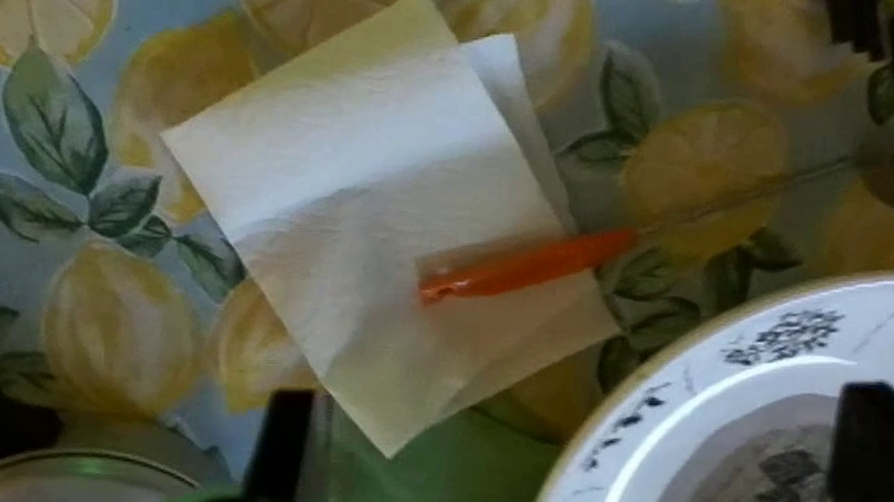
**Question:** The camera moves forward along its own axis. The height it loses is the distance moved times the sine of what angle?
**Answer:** 69 degrees

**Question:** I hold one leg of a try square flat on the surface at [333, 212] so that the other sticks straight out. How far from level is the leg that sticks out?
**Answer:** 89 degrees

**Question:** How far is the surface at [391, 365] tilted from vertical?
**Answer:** 64 degrees

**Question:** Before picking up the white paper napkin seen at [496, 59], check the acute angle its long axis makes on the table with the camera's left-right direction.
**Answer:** 62 degrees

